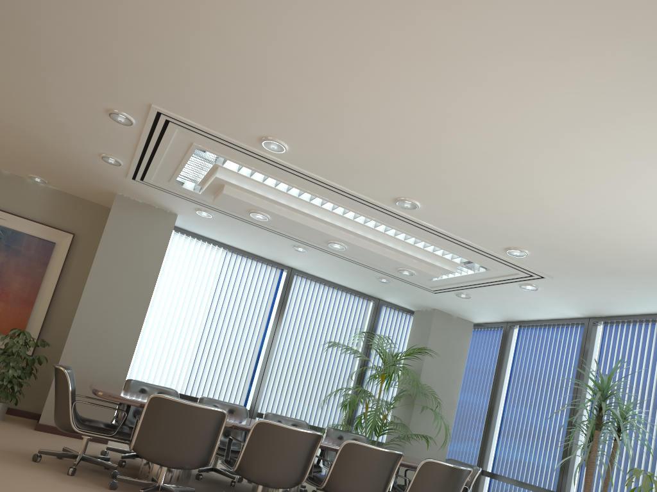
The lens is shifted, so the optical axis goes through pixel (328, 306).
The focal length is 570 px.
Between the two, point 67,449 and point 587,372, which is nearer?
point 67,449

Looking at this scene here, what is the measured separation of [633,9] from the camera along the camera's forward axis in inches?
97.1

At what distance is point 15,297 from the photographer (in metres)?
7.40

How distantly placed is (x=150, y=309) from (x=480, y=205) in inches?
197

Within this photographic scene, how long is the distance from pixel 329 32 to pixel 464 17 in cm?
75

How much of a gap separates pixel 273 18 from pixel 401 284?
17.4 feet

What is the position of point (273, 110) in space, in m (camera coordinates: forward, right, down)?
(4.12, -0.40, -1.43)

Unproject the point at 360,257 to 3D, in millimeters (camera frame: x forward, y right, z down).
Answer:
(6602, 378, -571)

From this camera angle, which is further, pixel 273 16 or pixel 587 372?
pixel 587 372

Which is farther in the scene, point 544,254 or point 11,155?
point 11,155

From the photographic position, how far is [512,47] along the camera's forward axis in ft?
9.45

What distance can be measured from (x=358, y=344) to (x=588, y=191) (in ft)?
18.2

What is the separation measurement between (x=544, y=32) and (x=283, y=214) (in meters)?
3.48

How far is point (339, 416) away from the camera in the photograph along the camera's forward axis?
9.13m

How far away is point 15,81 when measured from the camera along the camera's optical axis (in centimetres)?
472

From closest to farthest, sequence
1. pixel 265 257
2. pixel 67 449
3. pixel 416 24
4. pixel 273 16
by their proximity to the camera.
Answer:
pixel 416 24 < pixel 273 16 < pixel 67 449 < pixel 265 257

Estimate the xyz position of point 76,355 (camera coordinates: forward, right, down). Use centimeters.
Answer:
(685, -305, 60)

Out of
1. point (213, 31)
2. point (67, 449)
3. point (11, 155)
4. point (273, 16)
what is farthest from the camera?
point (11, 155)

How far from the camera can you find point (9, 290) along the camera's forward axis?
24.2 ft

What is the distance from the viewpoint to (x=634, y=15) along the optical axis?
2.49 meters

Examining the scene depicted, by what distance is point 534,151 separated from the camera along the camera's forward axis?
3.79m

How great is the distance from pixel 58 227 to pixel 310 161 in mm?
4555

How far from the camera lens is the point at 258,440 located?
471cm
